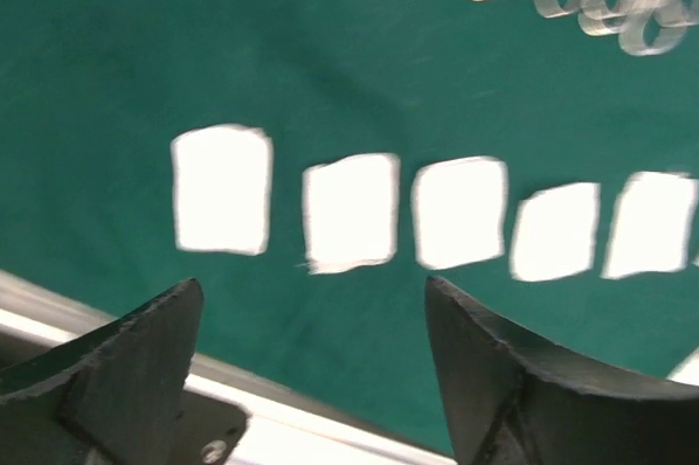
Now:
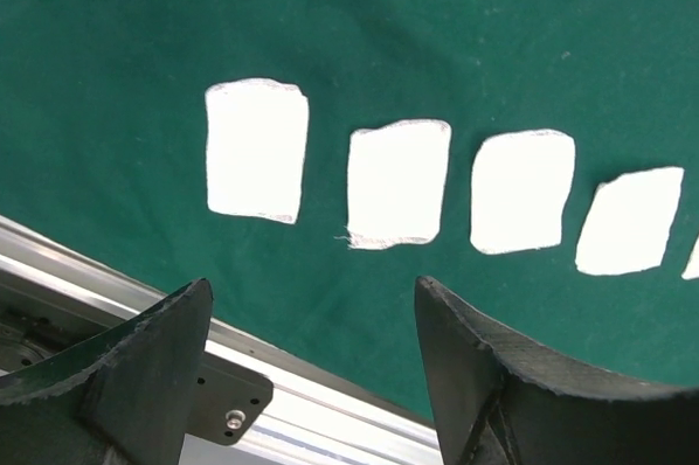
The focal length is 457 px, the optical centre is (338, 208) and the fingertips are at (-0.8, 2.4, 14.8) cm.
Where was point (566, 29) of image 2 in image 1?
[482, 72]
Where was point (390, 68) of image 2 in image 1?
[338, 111]
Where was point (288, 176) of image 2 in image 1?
[251, 210]
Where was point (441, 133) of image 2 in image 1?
[390, 164]
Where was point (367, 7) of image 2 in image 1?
[314, 61]
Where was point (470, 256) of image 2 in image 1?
[422, 272]
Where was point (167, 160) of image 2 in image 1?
[140, 203]
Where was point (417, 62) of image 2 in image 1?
[360, 105]
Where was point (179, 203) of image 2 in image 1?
[151, 243]
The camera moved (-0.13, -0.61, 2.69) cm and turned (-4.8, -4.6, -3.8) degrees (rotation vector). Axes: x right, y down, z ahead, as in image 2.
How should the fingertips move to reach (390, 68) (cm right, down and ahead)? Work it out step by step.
In image 1: (338, 111)
Lens distortion: small
Without the rotation = (338, 111) rotated by (4.8, 4.6, 3.8) degrees = (383, 71)
Shift in x = 383 - 390 = -7 px, too small to triangulate
Estimated depth ≈ 21.2 cm
Right of the camera = (x - centre x) × depth / focal length = (390 - 338) × 21.2 / 457 = 2.4 cm
Down from the camera = (y - centre y) × depth / focal length = (68 - 208) × 21.2 / 457 = -6.5 cm
Offset = (right, down, depth) - fingertips = (2.4, -6.5, 21.2) - (-0.8, 2.4, 14.8) = (3.2, -8.9, 6.4) cm
Between the fingers? no
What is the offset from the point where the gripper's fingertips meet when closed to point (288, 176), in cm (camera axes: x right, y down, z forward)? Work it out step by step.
In image 1: (251, 210)
Lens distortion: small
Without the rotation = (251, 210) rotated by (4.8, 4.6, 3.8) degrees = (290, 167)
Shift in y = 167 - 176 = -9 px, too small to triangulate
Estimated depth ≈ 23.6 cm
Right of the camera = (x - centre x) × depth / focal length = (288 - 338) × 23.6 / 457 = -2.6 cm
Down from the camera = (y - centre y) × depth / focal length = (176 - 208) × 23.6 / 457 = -1.7 cm
Offset = (right, down, depth) - fingertips = (-2.6, -1.7, 23.6) - (-0.8, 2.4, 14.8) = (-1.8, -4.1, 8.8) cm
Between the fingers? no
